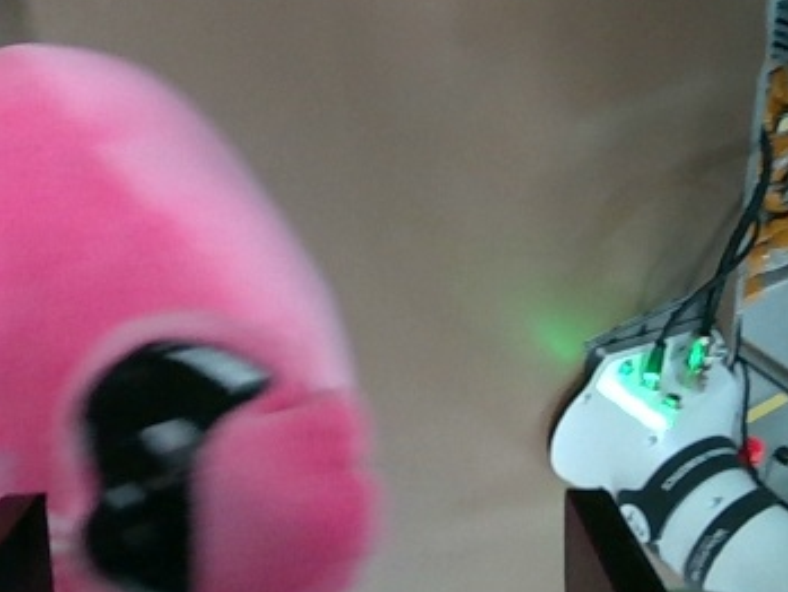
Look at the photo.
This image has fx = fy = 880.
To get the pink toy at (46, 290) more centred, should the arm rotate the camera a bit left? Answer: Yes.
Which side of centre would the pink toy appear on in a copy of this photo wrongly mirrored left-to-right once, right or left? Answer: Right.
